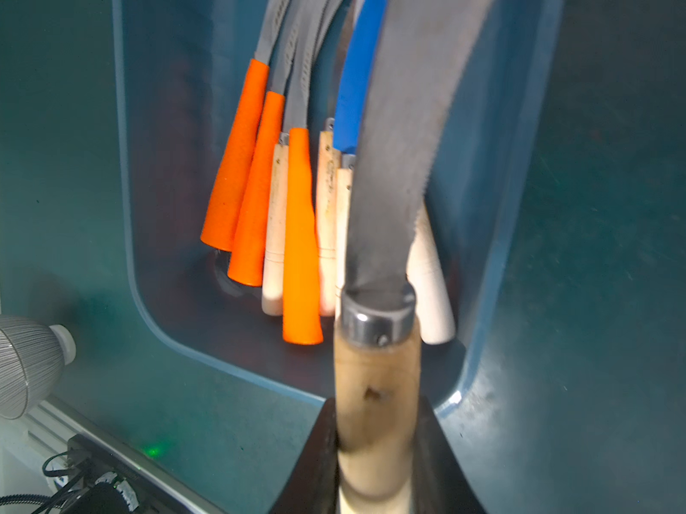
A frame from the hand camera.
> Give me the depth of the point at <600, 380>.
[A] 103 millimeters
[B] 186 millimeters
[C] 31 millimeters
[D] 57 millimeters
[B] 186 millimeters
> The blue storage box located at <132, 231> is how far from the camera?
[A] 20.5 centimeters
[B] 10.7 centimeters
[A] 20.5 centimeters
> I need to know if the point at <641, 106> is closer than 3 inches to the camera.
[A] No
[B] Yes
[A] No
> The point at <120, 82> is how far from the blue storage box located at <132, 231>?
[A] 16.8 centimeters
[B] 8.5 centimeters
[B] 8.5 centimeters
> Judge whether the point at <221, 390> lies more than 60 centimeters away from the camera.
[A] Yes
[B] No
[B] No
